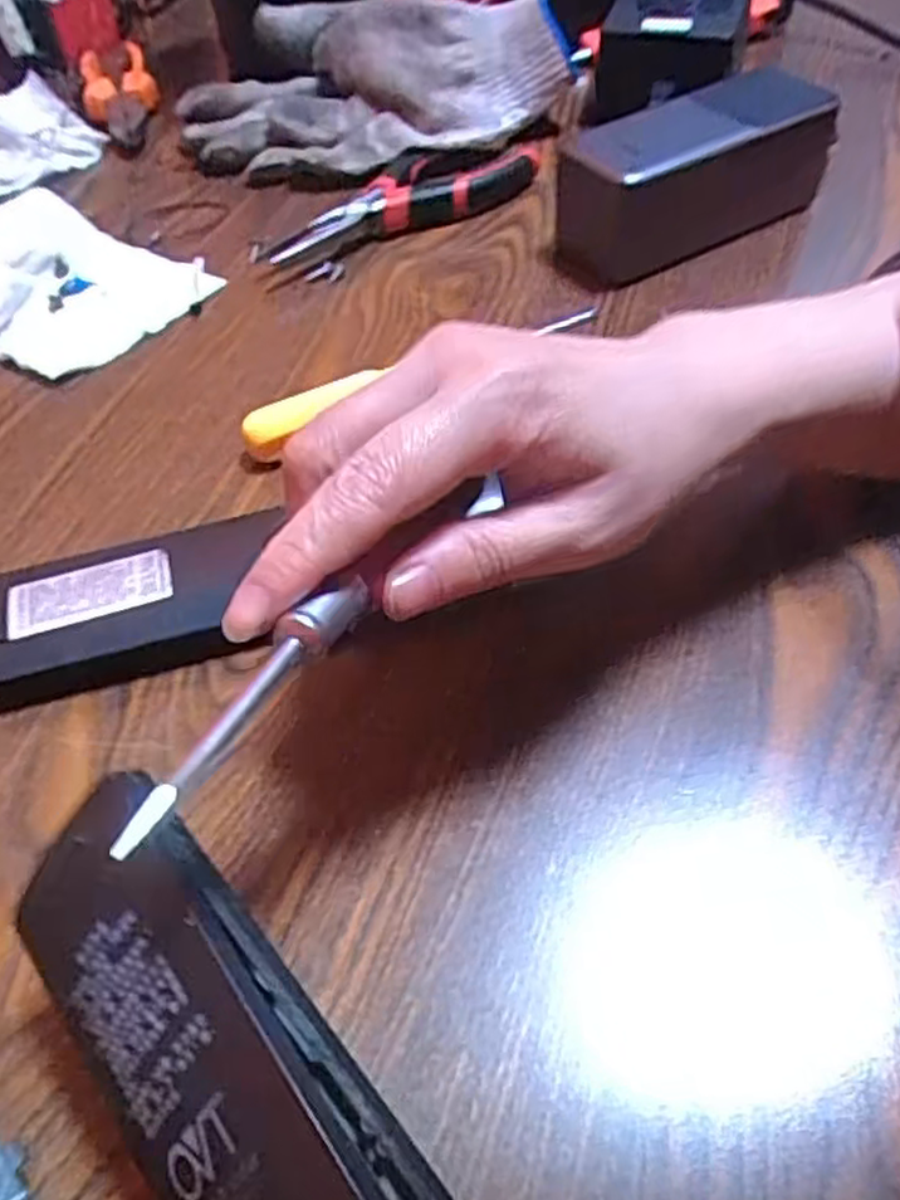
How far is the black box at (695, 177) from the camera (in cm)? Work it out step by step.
Opposite edges: (554, 224), (837, 126)
Real size ≈ 14.7 cm
Size in pixels = √((837 − 554)² + (224 − 126)²) = 299 px
Focal length ≈ 890 px
Depth = focal length × real size / size in pixels = 890 × 14.7 / 299 = 43.8 cm
